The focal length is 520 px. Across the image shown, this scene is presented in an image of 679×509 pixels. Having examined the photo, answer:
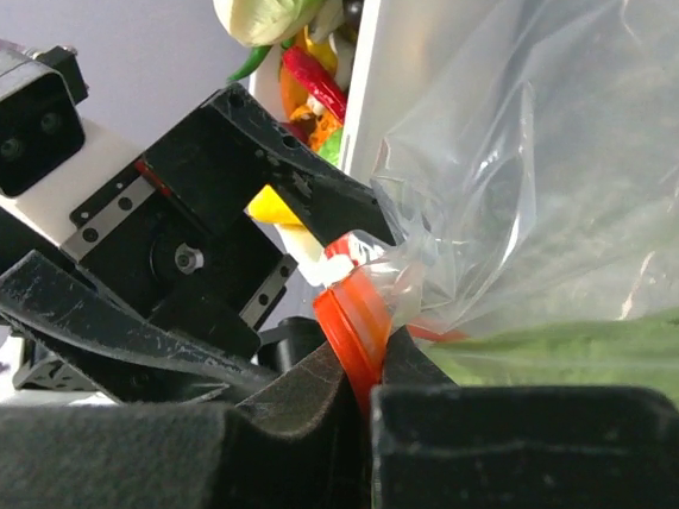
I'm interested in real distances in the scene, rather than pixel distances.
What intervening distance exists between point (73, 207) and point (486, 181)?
0.892 feet

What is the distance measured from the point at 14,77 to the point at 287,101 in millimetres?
421

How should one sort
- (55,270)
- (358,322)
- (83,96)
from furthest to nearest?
(83,96) > (55,270) > (358,322)

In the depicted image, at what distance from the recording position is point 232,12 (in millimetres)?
436

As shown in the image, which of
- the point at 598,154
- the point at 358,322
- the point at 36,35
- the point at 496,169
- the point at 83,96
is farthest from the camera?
the point at 36,35

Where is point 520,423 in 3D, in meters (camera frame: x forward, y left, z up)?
(0.031, -0.011, -0.011)

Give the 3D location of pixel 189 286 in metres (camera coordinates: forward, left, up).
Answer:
(0.244, 0.067, -0.014)

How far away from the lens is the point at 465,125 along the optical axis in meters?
0.39

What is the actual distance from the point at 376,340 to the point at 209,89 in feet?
2.12

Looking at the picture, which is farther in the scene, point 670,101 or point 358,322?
point 670,101

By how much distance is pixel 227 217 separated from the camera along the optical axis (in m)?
0.26

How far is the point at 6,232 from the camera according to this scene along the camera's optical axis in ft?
0.87

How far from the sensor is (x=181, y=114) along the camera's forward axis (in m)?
0.69

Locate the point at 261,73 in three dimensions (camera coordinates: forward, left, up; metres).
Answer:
(0.593, 0.087, 0.205)

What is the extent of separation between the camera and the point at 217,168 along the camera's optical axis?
0.833 ft

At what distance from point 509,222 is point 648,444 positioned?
0.36 meters

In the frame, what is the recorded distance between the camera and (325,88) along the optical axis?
486 millimetres

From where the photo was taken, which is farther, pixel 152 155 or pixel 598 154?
pixel 598 154

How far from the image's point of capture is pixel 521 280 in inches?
14.18

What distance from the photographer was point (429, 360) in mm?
96

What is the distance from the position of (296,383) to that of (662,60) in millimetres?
313

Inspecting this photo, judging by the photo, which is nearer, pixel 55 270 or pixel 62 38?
pixel 55 270

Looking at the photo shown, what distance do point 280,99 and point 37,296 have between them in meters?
0.47
